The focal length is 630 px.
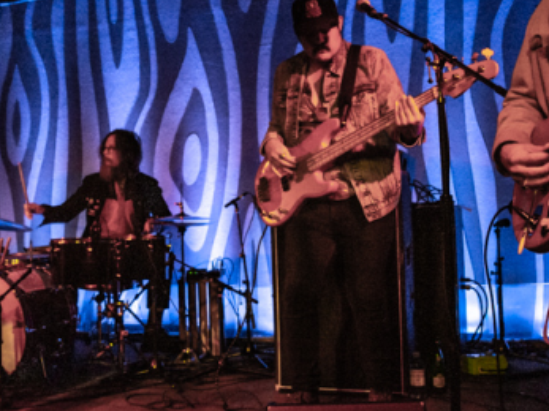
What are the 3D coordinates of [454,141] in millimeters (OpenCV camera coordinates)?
(1819, -665, 6573)

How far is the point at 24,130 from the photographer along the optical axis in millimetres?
7699

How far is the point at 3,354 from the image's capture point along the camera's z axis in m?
4.57

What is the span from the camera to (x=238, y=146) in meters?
6.95

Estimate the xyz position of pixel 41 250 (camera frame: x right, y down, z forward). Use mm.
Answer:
(-1907, 370, 5054)

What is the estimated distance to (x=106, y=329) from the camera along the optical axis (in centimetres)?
683

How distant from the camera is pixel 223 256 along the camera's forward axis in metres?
6.90

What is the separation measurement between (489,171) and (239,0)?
3266 millimetres

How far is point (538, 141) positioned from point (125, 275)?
3.44 metres

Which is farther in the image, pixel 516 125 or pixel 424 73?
pixel 424 73

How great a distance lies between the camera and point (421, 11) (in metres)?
6.63

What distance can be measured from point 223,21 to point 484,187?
334 cm

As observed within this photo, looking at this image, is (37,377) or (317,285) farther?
(37,377)

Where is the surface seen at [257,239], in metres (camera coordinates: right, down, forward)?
(-0.20, 0.36, 6.87)

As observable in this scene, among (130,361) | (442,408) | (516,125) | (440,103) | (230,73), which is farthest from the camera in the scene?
(230,73)

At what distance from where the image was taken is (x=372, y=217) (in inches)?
121

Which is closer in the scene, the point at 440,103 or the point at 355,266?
the point at 440,103

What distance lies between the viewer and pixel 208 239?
6968mm

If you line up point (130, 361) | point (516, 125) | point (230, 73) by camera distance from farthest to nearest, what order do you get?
point (230, 73), point (130, 361), point (516, 125)

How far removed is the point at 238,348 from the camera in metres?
6.44

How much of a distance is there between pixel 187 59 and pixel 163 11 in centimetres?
69

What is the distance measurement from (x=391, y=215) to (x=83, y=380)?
3.01 metres

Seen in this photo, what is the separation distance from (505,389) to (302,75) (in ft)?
8.29
